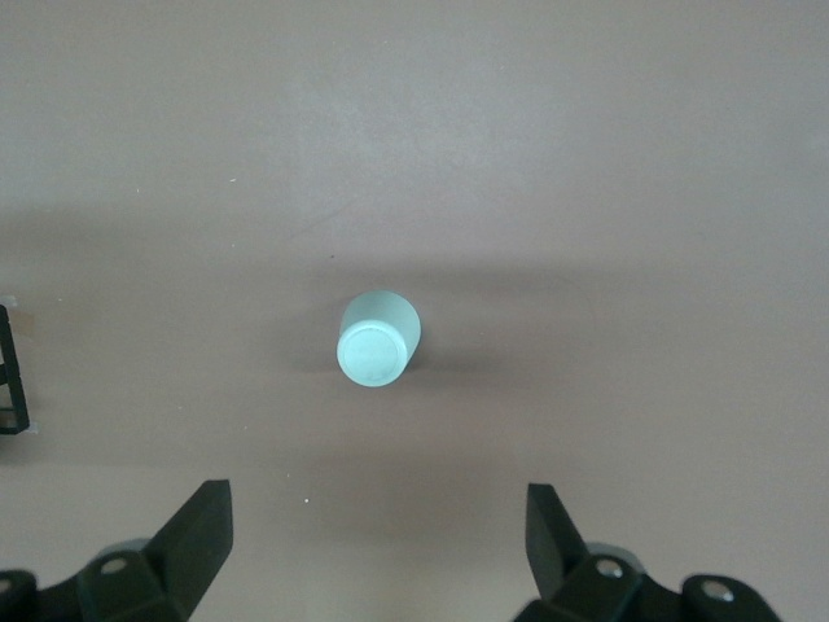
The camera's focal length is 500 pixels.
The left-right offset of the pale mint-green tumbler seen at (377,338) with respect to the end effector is 19 mm to the left.
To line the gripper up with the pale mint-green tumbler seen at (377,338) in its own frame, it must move 12 mm up.
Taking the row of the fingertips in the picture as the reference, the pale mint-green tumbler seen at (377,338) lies above it.
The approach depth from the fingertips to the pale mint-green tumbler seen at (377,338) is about 236 mm.
